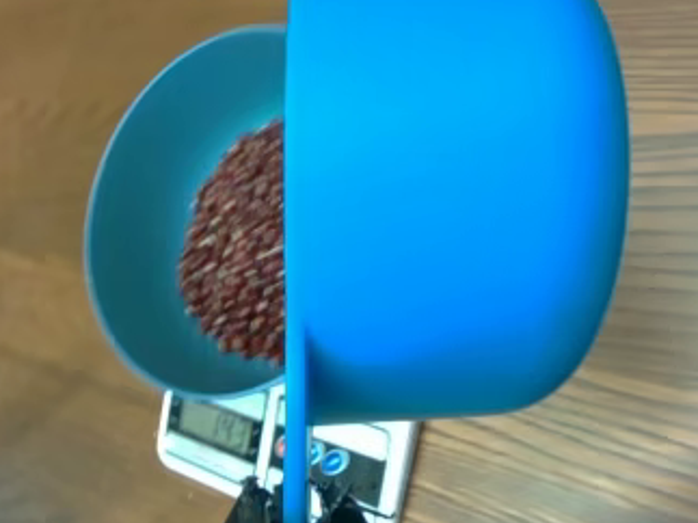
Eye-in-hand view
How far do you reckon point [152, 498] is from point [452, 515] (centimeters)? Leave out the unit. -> 19.1
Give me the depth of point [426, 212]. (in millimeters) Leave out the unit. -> 90
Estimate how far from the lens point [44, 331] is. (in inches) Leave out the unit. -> 19.4
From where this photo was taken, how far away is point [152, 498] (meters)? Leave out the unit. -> 0.419
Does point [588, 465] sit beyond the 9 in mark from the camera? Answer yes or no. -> yes
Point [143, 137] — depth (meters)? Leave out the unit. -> 0.352
